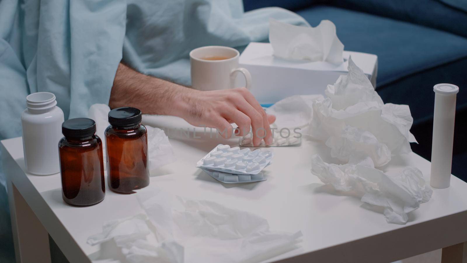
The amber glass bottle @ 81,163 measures 5.3 cm across.
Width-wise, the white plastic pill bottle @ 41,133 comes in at 5.1 cm.
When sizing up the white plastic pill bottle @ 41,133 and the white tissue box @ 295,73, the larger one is the white tissue box.
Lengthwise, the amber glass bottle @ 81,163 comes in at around 10.8 cm.
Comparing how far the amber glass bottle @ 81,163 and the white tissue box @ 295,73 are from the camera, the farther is the white tissue box.
